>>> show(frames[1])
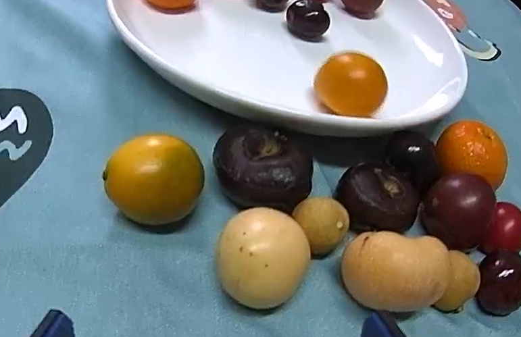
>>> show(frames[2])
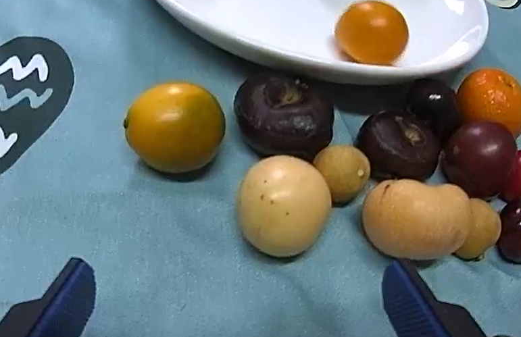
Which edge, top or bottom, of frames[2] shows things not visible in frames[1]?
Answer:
Bottom.
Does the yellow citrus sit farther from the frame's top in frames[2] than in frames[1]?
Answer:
No.
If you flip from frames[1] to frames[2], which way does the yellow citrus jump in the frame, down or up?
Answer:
Up.
